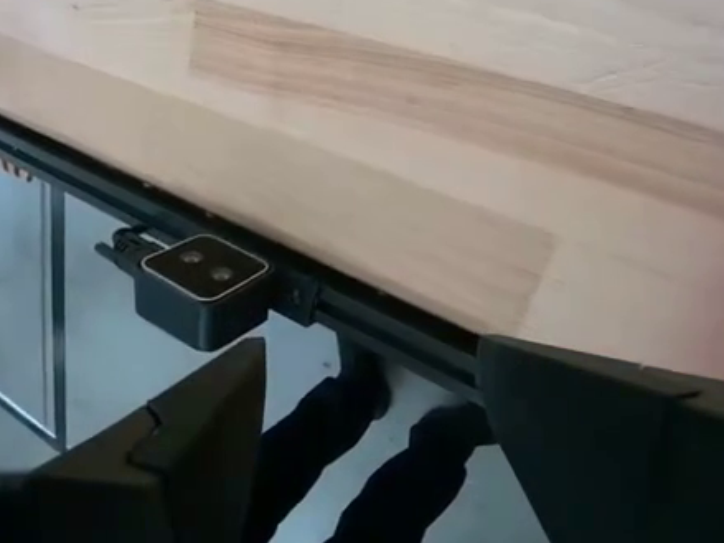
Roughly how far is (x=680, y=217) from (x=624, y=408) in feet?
0.439

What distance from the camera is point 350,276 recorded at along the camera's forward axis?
0.800 feet

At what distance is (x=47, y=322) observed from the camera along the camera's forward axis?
1.938m

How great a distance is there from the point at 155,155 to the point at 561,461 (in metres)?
0.257

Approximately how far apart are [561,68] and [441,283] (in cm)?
9.0

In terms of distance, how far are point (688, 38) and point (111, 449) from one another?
18.5 centimetres

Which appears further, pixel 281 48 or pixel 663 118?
pixel 281 48

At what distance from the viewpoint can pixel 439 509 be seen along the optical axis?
0.982 meters

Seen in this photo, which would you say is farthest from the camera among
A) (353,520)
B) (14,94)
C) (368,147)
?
(353,520)

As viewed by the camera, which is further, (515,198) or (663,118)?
(515,198)

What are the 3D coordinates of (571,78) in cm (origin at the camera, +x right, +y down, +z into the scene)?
(6.8, -6.3, 18.0)

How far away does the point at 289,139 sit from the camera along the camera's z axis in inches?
9.31

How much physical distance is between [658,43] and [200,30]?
0.185m

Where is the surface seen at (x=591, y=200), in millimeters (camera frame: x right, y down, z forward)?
(78, -24, 188)

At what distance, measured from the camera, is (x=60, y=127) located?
30.6 centimetres

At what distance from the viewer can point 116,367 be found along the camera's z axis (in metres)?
1.810

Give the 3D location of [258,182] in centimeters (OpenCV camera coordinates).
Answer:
(-4.9, -4.2, 25.1)

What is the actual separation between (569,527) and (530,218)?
13.6cm

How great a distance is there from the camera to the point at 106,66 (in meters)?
0.275

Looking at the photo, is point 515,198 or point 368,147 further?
point 368,147

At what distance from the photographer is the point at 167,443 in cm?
6.3

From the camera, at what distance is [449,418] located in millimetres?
1173

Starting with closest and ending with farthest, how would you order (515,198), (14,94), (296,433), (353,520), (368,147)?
1. (515,198)
2. (368,147)
3. (14,94)
4. (353,520)
5. (296,433)
